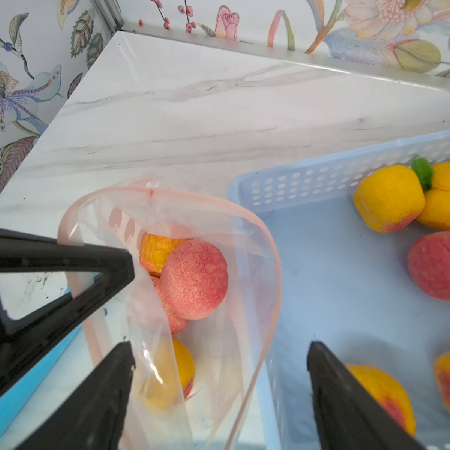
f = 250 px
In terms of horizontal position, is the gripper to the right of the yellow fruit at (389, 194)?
nope

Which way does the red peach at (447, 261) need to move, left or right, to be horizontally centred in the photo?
left

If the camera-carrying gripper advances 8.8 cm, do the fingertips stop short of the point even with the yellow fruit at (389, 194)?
yep

